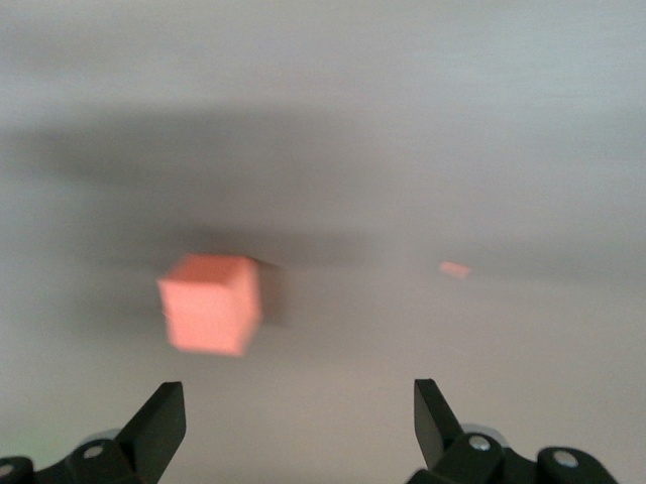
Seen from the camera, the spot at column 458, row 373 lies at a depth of thirty-seven centimetres.
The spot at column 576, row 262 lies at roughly thirty-two centimetres from the camera.
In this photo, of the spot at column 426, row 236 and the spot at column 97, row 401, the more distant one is the spot at column 97, row 401.
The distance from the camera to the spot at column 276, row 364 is forty centimetres.
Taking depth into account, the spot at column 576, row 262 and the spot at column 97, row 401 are fifty-one centimetres apart.
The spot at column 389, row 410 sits forty centimetres from the camera.
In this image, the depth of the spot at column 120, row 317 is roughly forty centimetres.
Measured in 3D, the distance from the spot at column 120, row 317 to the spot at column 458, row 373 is thirty-four centimetres.
